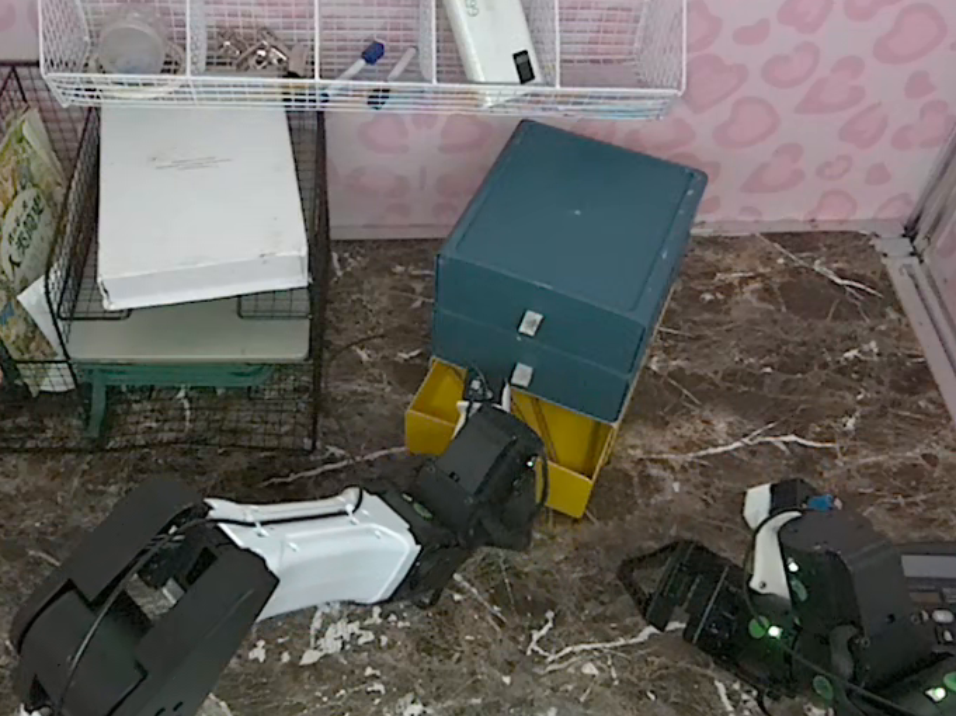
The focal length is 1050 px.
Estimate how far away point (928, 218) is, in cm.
123.3
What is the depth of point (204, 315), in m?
0.887
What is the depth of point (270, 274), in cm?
87.9
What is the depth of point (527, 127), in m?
1.014
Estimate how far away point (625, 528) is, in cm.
99.1
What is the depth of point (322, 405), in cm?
107.2
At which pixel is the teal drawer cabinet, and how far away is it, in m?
(577, 243), 0.915 m
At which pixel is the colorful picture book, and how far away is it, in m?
(9, 242), 1.010 m
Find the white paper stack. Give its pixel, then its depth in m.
(209, 207), 0.911 m
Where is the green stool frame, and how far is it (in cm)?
(97, 378), 97.7 cm
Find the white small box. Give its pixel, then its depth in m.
(496, 38), 0.939 m
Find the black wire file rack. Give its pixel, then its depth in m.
(97, 275), 0.864 m
